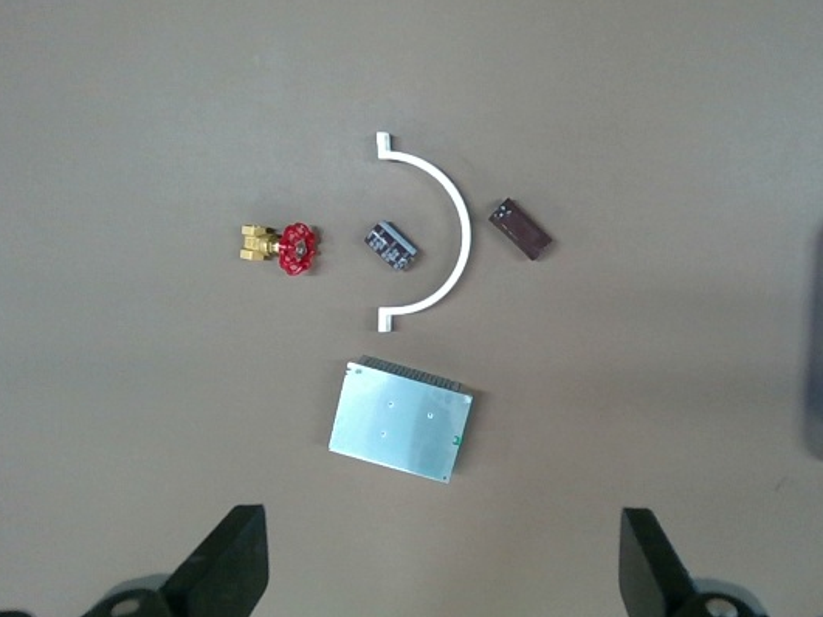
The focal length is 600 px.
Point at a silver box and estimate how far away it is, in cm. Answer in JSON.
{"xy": [402, 416], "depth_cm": 61.3}
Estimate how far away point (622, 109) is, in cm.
58.8
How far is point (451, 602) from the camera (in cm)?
68.7
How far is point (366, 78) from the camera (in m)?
0.595
